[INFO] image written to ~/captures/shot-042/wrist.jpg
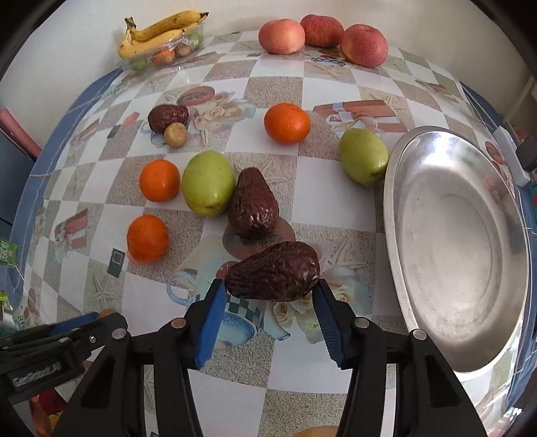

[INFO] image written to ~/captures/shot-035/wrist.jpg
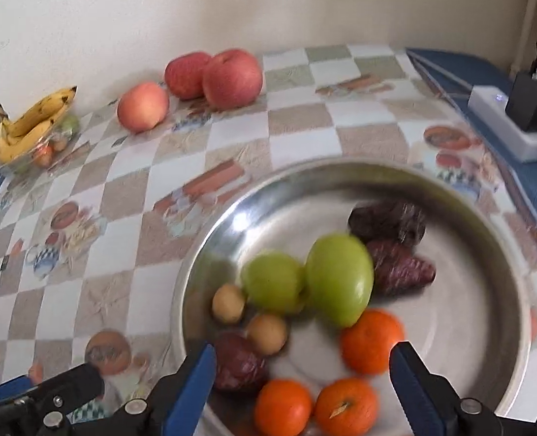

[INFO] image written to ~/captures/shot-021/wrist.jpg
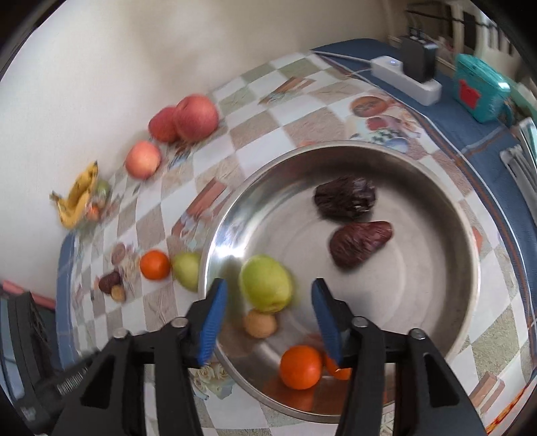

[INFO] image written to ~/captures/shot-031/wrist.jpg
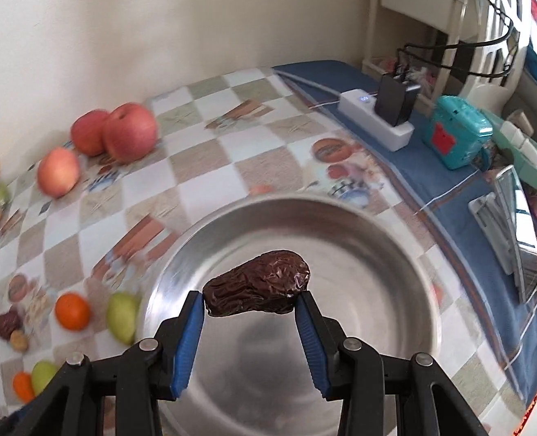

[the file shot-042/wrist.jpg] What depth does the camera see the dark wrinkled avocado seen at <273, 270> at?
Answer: 4.1 inches
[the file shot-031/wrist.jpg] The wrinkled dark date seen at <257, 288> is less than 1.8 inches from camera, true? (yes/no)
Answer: No
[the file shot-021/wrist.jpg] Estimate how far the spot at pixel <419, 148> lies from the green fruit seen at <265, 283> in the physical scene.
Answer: 8.2 inches
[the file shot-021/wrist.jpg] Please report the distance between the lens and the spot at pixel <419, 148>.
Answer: 6.5 inches
